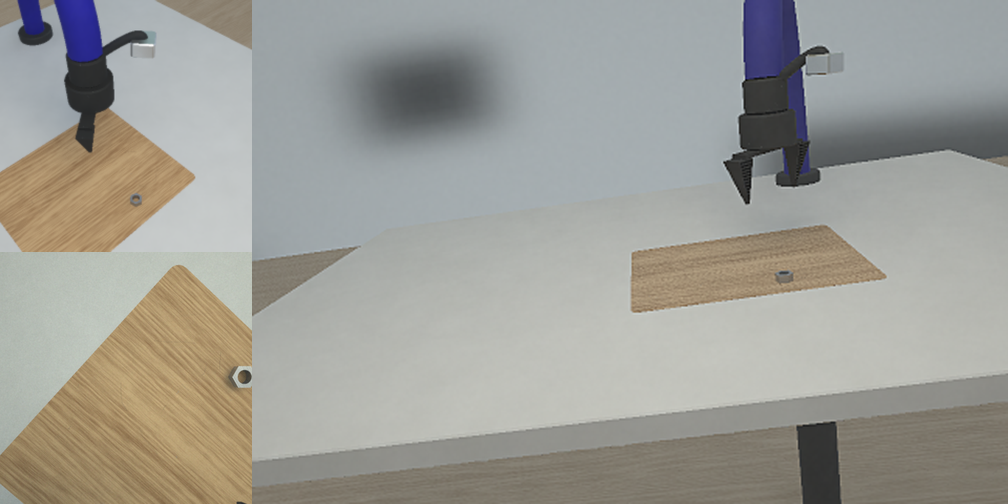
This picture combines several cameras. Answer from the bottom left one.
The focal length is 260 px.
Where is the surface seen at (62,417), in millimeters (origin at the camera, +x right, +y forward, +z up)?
(-58, 237, -37)

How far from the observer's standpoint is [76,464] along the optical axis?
23.8 cm

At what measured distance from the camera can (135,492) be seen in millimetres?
239

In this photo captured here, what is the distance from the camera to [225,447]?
0.777ft

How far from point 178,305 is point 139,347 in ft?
0.172

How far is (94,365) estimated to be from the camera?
0.235m

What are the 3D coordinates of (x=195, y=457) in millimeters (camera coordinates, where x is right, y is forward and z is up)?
(65, 237, -75)

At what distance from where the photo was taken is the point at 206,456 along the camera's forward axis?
237 mm

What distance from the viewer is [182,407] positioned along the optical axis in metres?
0.236

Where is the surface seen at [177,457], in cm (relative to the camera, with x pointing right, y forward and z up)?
(4.8, 23.8, -7.5)

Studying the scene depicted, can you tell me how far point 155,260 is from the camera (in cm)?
23.1

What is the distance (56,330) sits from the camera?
0.234m

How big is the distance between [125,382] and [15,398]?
4.00 inches

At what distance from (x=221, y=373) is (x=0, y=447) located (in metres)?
0.214

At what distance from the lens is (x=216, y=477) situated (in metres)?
0.238
